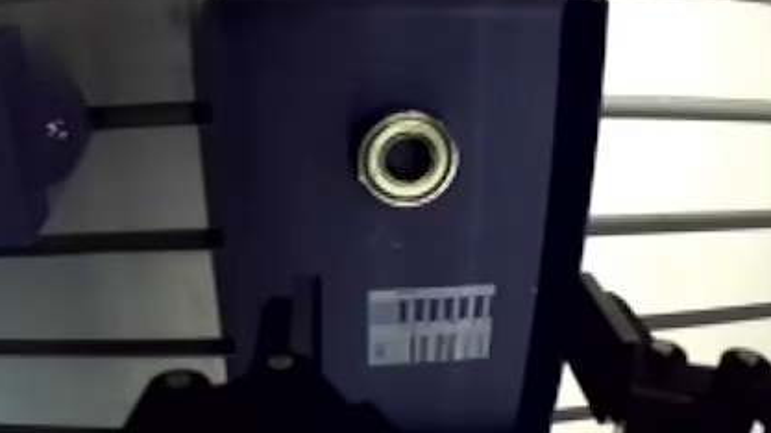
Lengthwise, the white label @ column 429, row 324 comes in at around 51 millimeters.
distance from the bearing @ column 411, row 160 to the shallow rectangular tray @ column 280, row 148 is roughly 46 millimeters
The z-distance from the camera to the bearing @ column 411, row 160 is 247 millimeters.
